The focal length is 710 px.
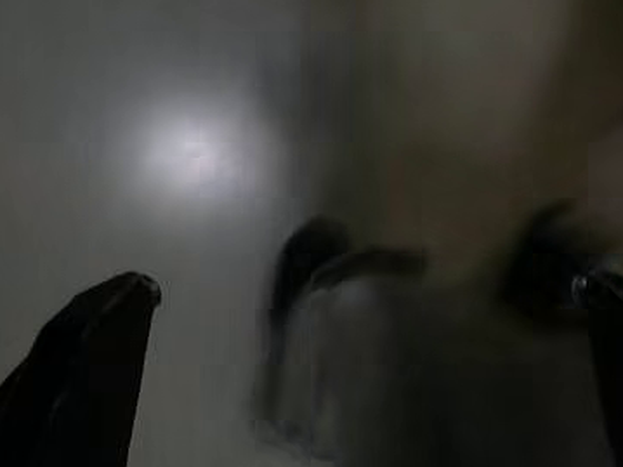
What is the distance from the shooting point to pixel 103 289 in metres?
0.10

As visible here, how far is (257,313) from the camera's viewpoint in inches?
23.61

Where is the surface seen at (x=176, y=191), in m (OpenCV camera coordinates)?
(-0.113, -0.035, 0.593)

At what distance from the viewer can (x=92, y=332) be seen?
8.6 centimetres

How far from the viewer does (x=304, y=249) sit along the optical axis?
595 millimetres

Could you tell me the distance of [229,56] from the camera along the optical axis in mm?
584

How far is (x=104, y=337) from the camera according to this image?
3.54 inches

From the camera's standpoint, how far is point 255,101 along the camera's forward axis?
58.9 cm

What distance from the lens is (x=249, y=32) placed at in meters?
0.58

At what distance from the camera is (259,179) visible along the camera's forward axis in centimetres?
59.5
